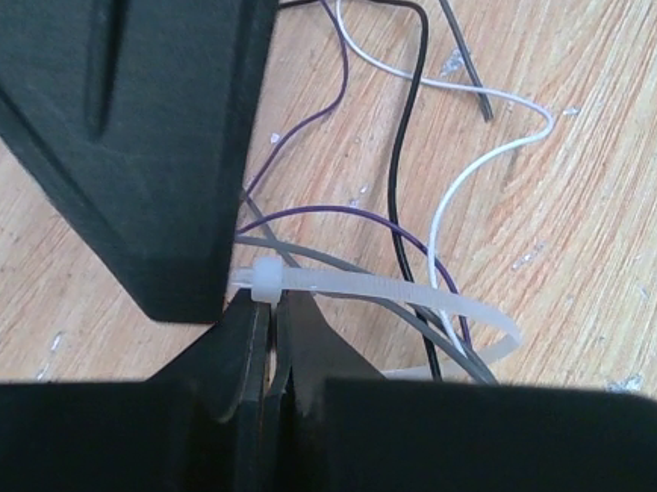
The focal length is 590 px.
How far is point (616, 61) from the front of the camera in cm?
22.7

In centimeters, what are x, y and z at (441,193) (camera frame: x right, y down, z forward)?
(4.3, -2.0, 23.2)

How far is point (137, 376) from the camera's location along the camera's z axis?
9.80 inches

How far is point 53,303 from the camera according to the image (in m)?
0.282

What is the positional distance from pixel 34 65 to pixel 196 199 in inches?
1.11

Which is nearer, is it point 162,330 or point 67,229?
point 162,330

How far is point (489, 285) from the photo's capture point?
0.212 meters

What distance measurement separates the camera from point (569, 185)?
216 millimetres

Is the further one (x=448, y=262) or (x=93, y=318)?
(x=93, y=318)

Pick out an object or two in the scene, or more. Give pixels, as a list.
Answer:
- zip tie (392, 297)
- wires (409, 103)

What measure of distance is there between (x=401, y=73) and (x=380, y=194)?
0.058 metres

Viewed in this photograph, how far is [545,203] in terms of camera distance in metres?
0.216

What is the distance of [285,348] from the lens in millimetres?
95

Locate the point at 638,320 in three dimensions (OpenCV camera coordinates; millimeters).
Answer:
(95, 23, 193)

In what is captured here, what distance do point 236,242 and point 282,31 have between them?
11.5 cm

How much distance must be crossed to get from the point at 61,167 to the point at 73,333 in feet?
0.703

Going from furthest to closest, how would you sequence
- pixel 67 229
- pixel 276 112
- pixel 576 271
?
pixel 67 229
pixel 276 112
pixel 576 271

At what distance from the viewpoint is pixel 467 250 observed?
0.220 m
